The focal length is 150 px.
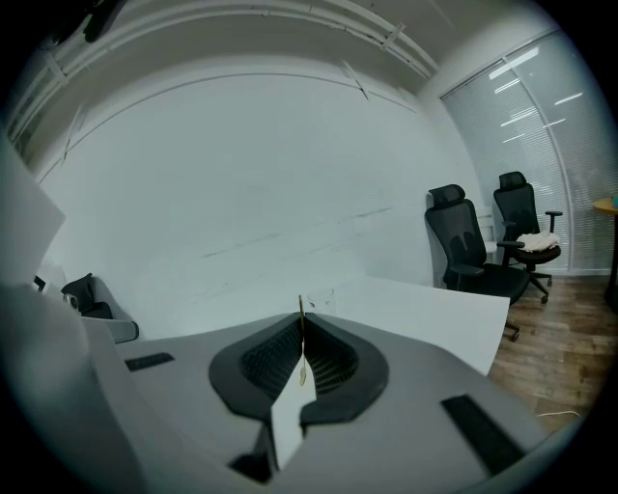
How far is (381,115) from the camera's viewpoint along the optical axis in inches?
35.93

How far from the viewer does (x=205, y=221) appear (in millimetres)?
519

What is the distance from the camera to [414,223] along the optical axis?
0.905m

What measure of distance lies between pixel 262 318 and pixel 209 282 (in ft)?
0.873

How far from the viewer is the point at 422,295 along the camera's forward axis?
0.385 m

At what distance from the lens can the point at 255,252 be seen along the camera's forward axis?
1.894 feet

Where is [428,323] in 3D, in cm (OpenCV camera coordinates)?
(29.0, 19.5, 26.8)

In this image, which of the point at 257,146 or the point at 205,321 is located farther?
the point at 257,146

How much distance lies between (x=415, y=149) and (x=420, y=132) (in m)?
0.410

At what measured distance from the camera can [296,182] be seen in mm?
649

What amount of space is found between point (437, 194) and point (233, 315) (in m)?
1.578

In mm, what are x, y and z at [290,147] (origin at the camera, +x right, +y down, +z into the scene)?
(-92, -482, 649)

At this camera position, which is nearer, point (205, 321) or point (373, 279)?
point (205, 321)

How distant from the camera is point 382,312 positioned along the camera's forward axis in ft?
1.271

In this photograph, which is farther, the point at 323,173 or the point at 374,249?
the point at 374,249

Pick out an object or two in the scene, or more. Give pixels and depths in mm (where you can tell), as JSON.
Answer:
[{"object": "cup", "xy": [322, 299], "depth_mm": 390}, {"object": "spoon", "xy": [301, 338]}]

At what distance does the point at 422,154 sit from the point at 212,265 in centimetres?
181.0

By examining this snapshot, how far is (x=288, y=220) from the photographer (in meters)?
0.627
